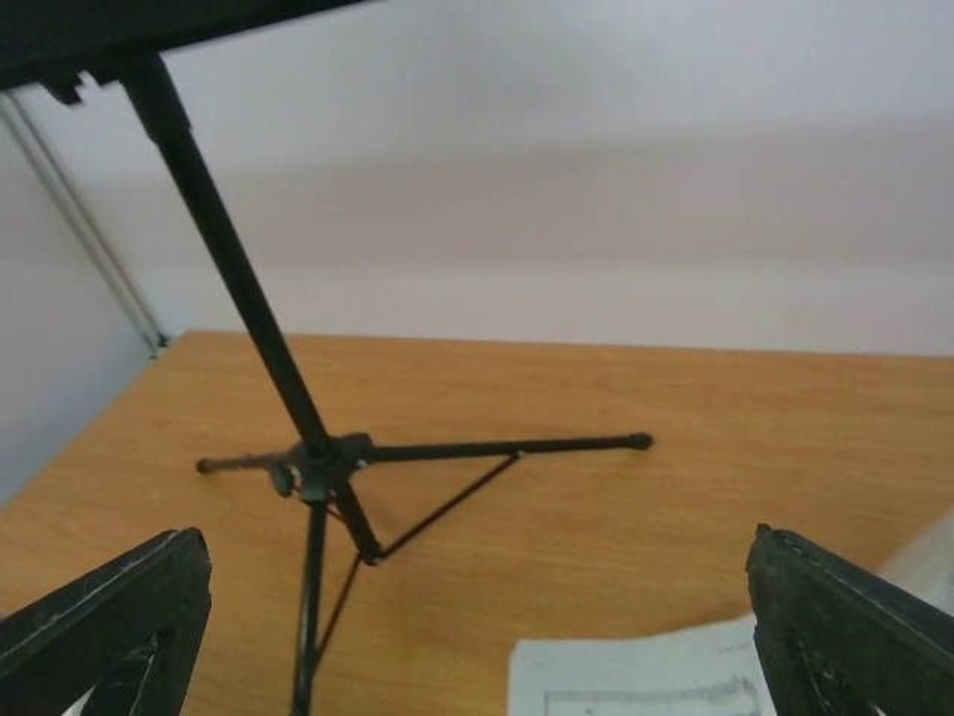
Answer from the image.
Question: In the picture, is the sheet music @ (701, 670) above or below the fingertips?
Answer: Below.

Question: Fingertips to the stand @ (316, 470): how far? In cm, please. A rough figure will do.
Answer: About 35 cm.

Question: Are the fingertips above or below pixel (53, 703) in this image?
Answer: Above.

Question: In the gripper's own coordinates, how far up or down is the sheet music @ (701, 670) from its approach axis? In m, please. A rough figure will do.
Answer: 0.32 m down.

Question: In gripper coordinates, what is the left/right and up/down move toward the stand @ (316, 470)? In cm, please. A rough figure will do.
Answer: 12 cm left / 19 cm down.

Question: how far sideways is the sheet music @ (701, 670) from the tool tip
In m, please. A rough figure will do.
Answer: 0.17 m right.

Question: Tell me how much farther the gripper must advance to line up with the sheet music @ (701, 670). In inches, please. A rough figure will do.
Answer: About 8 in.

